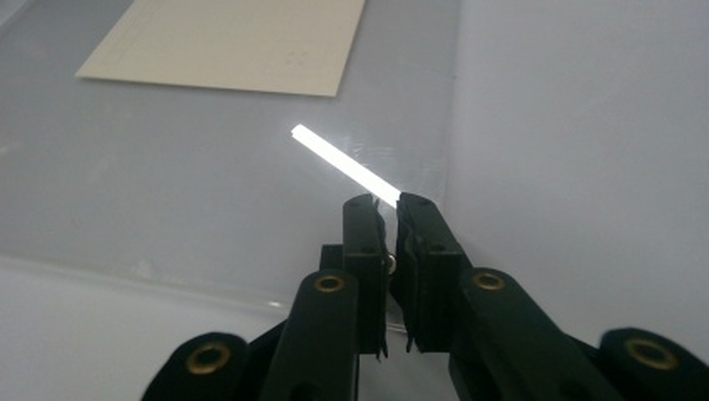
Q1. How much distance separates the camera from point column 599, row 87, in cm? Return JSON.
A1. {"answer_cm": 14.8}

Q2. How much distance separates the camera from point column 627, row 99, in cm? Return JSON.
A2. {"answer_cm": 14.4}

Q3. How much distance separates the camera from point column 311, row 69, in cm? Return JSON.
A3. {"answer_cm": 17.0}

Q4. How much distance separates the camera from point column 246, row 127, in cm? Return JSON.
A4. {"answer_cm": 15.7}

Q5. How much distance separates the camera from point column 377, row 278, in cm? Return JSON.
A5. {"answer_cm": 7.5}

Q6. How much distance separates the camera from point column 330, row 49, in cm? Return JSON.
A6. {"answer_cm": 17.6}

